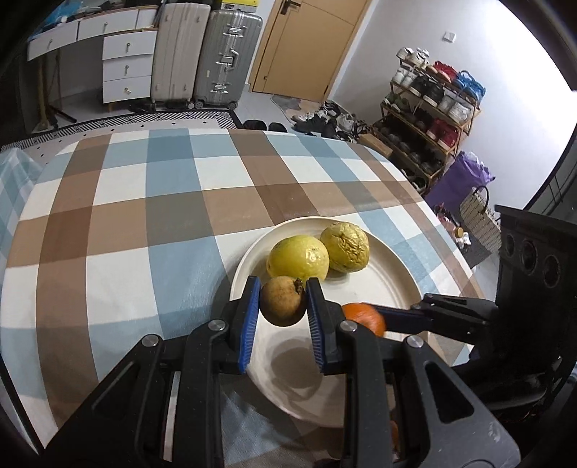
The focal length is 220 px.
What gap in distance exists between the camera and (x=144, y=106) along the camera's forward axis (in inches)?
43.97

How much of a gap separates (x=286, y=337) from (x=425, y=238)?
30.2 cm

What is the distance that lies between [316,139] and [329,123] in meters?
1.336

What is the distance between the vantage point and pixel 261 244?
185 millimetres

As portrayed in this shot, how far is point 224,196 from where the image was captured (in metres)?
0.242

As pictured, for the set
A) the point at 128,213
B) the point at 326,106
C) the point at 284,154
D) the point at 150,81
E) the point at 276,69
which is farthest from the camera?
the point at 326,106

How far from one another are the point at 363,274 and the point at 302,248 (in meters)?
0.101

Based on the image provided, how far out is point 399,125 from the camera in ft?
4.900

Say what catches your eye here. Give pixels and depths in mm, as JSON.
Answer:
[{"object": "checked tablecloth", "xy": [144, 223], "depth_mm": 186}, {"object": "cream plate", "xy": [382, 288], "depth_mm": 220}, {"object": "brown round fruit", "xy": [283, 301], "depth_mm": 113}, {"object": "shoe rack", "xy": [429, 119], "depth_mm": 1204}]

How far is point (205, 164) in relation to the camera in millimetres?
267

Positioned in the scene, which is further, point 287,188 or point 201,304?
point 287,188

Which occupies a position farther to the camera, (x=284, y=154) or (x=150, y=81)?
(x=150, y=81)

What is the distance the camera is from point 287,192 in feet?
0.918

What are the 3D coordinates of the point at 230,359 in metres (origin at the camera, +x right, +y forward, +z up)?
(-0.019, 0.067, -0.048)

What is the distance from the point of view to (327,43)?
1.662 metres

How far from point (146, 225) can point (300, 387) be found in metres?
0.196

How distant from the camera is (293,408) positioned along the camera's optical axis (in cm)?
11.2

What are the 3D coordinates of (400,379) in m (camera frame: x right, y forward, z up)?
(0.044, 0.059, -0.057)
